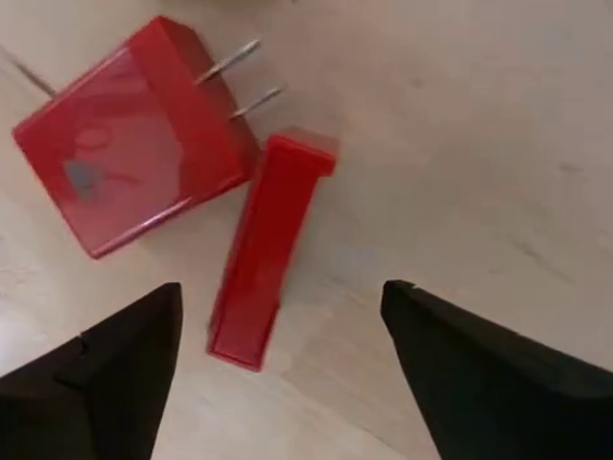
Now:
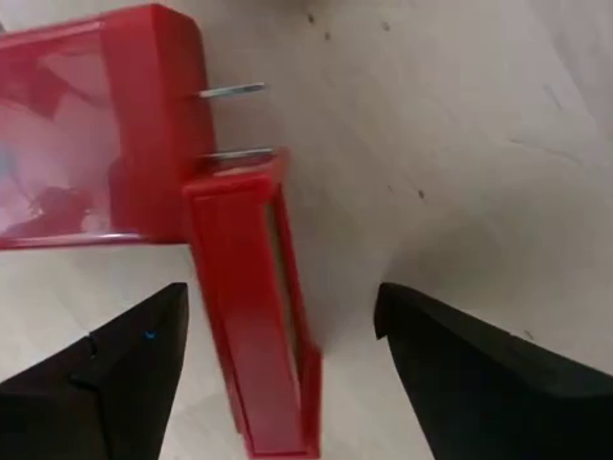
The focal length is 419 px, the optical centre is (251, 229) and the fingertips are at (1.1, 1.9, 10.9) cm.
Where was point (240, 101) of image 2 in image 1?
[245, 69]
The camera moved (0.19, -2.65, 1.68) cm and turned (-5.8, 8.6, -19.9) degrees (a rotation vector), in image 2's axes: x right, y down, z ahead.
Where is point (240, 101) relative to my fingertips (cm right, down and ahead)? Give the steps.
In image 1: (245, 69)
Lens distortion: small
Without the rotation = (245, 69) rotated by (5.8, -8.6, 19.9) degrees = (247, 15)
Shift in y = 15 − 101 = -86 px
Pixels from centre = 15 − 229 = -214 px
Depth = (focal length × move down − pixels from centre × move ahead) / shift = (419 × (-2.65) − (-214) × 1.68) / (-86) = (-1110.35 − (-359.52)) / (-86) = -750.83 / (-86) = 8.7 cm
Right of the camera = (x − centre x) × depth / focal length = (240 − 251) × 8.7 / 419 = -0.2 cm
Down from the camera = (y − centre y) × depth / focal length = (101 − 229) × 8.7 / 419 = -2.7 cm
From the fingertips = (right, down, depth) − fingertips = (-0.2, -2.7, 8.7) − (1.1, 1.9, 10.9) = (-1.3, -4.6, -2.2) cm
Would closing now pinch that exact spot? no
